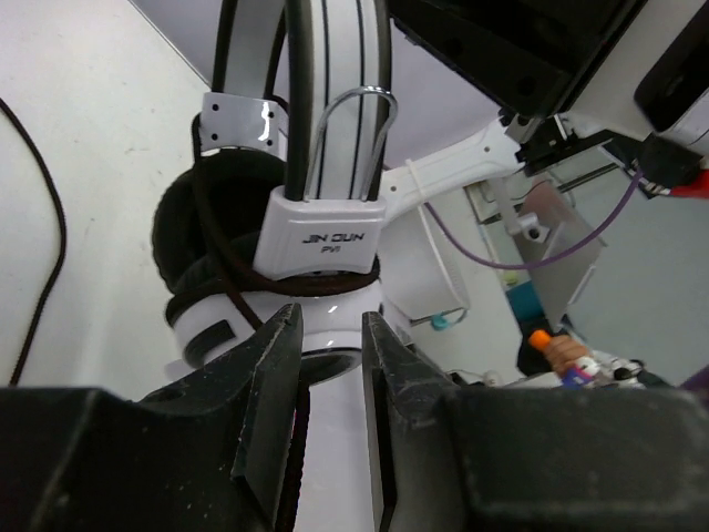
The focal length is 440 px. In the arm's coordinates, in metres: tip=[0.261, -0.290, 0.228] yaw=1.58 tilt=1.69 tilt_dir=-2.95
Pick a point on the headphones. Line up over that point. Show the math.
Headphones: pixel (324, 163)
Going straight down, the gripper lands: left of the picture
Gap right in the picture ≈ -0.033 m (measured parallel to the ground, though from here the point appears right of the landing spot)
Gap up in the picture ≈ 0.044 m
Picture right, in the arm's axes = (cos(yaw), sin(yaw)) = (cos(1.58), sin(1.58)) = (-0.009, 1.000)
Picture up, in the arm's axes = (-sin(yaw), cos(yaw)) = (-1.000, -0.009)
Move = gap right · picture right + gap up · picture up = -0.033 · (-0.009, 1.000) + 0.044 · (-1.000, -0.009) = (-0.044, -0.033) m
New position = tip + move = (0.261, -0.290) + (-0.044, -0.033) = (0.217, -0.323) m
Distance to move = √((-0.044)² + (-0.033)²) = 0.055 m
Lined up before moving (within 0.02 m)? 0.055 ≥ 0.02, so no
